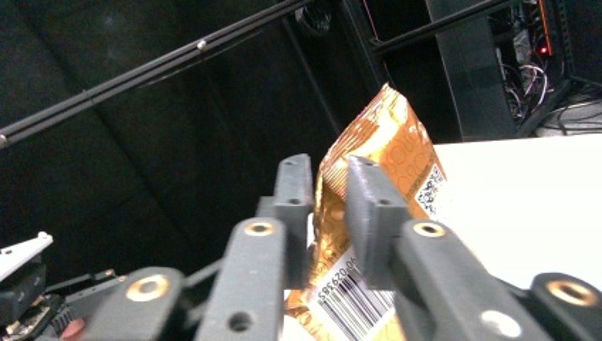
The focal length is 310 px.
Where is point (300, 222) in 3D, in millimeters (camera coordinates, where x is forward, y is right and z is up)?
(81, 0, -14)

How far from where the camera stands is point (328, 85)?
129.7 cm

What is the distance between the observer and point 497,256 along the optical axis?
270 mm

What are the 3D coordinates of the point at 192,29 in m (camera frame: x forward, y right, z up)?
(1.016, -0.358, 0.467)

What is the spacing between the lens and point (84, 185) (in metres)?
0.88

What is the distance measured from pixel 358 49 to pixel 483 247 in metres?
1.19

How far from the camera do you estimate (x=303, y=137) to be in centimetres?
123.7

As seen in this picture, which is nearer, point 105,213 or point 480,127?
point 105,213

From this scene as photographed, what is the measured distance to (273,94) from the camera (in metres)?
1.17

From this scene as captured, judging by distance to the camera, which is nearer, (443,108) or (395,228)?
(395,228)

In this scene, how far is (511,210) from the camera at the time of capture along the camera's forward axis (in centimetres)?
30.6

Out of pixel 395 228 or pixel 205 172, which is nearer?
pixel 395 228

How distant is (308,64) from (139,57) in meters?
0.61

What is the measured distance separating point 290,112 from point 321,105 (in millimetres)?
153

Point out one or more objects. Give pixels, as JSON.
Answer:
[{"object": "packet", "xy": [399, 158]}]

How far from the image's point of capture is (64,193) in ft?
2.80

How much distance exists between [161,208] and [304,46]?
810 mm

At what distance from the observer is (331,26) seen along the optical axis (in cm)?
129.3
